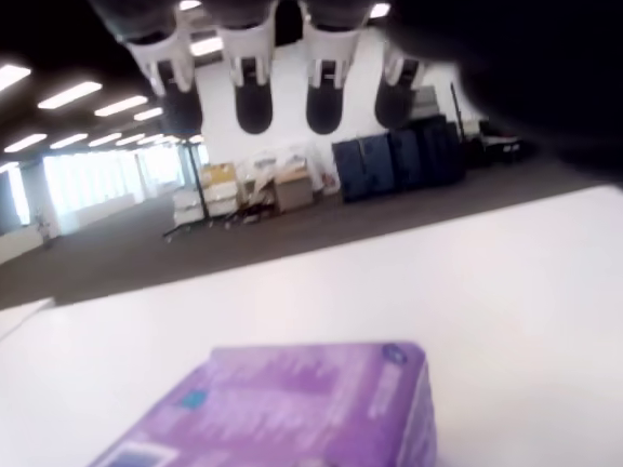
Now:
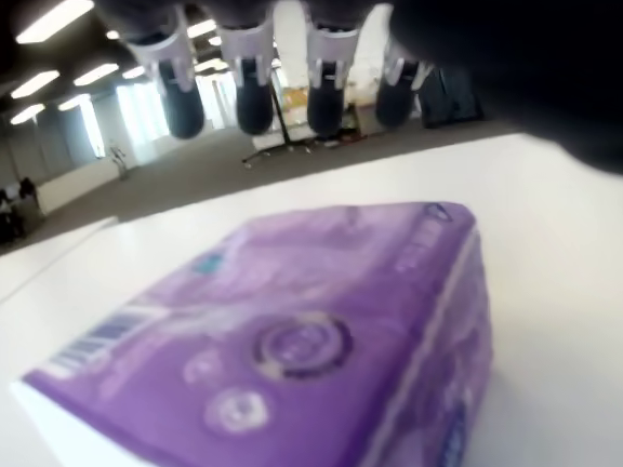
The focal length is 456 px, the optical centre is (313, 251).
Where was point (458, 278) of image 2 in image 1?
[415, 412]
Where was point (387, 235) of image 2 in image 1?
[354, 378]
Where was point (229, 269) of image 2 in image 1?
[217, 409]
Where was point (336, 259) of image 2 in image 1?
[315, 404]
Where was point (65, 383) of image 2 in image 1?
out of view
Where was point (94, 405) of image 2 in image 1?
out of view
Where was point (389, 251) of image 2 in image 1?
[359, 395]
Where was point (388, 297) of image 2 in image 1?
[367, 441]
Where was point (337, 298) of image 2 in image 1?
[327, 445]
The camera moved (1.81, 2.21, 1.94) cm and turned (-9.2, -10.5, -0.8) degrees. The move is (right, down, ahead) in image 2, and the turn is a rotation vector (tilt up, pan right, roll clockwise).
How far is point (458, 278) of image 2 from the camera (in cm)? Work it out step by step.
Same point in image 1: (415, 412)
Lens distortion: too large to triangulate
Depth ~ 10.7 cm
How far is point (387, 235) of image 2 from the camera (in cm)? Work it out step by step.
Same point in image 1: (354, 378)
Lens distortion: small
Corrected for the turn = (354, 378) rotated by (9.2, 10.5, 0.8) degrees = (437, 306)
Shift in y = 306 - 235 = 71 px
Pixels from centre = 306 - 251 = 55 px
Depth = (focal length * move down - pixels from centre * move ahead) / shift = (456 * 2.21 - 55 * 1.94) / 71 = (1007.76 - 106.7) / 71 = 901.06 / 71 = 12.7 cm
